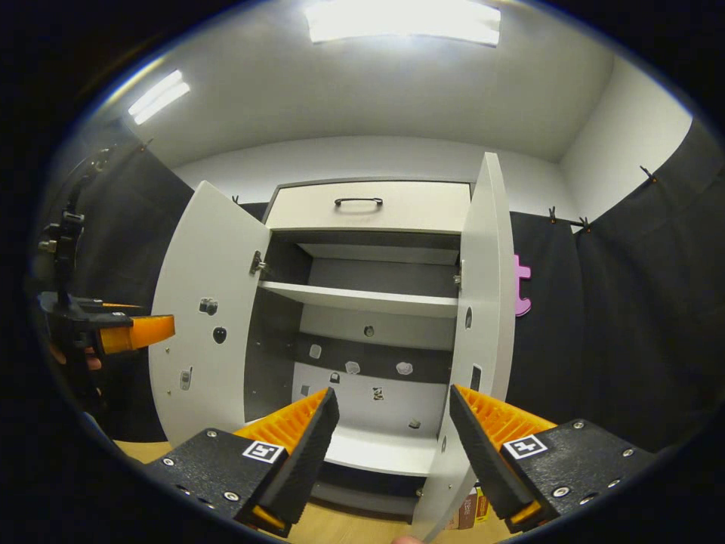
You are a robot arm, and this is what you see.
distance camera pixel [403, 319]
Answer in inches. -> Its depth is about 13.1 inches.
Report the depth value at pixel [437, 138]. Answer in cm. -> 111.3 centimeters, roughly.
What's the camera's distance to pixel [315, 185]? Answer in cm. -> Looks like 29.8 centimeters.
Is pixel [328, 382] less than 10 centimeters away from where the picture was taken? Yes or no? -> no
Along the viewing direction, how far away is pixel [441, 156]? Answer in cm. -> 103.8 centimeters from the camera.
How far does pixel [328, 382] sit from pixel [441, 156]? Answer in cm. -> 118.6 centimeters or so.
